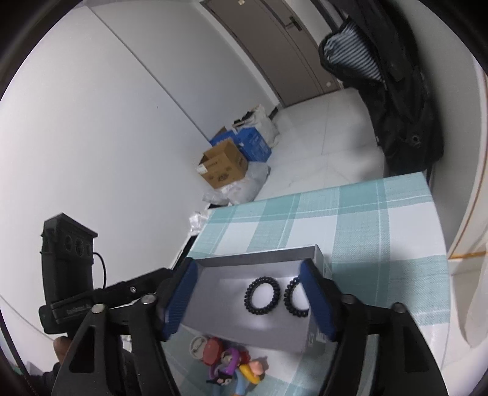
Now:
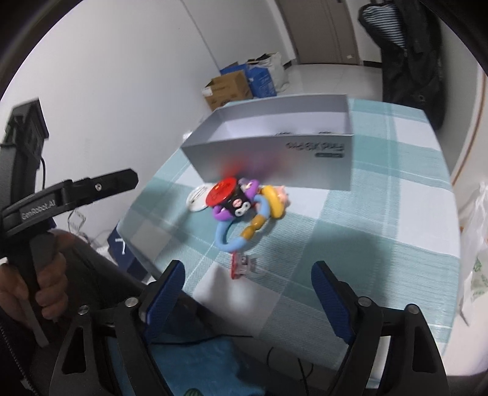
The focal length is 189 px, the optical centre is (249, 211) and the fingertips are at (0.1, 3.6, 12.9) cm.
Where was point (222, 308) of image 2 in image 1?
out of view
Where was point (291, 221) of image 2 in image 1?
[268, 383]
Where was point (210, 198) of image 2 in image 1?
[205, 356]
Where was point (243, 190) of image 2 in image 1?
[224, 367]
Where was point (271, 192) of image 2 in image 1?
[246, 369]
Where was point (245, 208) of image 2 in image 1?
[227, 382]
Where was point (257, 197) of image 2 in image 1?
[236, 373]
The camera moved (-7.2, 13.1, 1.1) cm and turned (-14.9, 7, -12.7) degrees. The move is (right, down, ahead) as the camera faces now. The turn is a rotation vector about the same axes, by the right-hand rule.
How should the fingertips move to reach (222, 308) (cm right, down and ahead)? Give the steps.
Match in image 1: out of view, so can't triangulate
Depth ≈ 13.9 cm
Right of the camera ≈ -2.2 cm
Down from the camera ≈ 8.0 cm
From the fingertips = (right, down, depth) − fingertips = (-2.2, 8.0, 13.9) − (0.1, 3.6, 12.9) = (-2.3, 4.4, 1.0) cm
Between the fingers? no
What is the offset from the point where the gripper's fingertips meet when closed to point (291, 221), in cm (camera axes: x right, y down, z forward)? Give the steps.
Match in image 1: (268, 383)
Lens distortion: too large to triangulate
Depth ≈ 16.7 cm
Right of the camera = (x − centre x) × depth / focal length = (291 − 249) × 16.7 / 189 = 3.7 cm
Down from the camera = (y − centre y) × depth / focal length = (221 − 211) × 16.7 / 189 = 0.9 cm
From the fingertips = (right, down, depth) − fingertips = (3.7, 0.9, 16.7) − (0.1, 3.6, 12.9) = (3.6, -2.7, 3.8) cm
Between the fingers? no
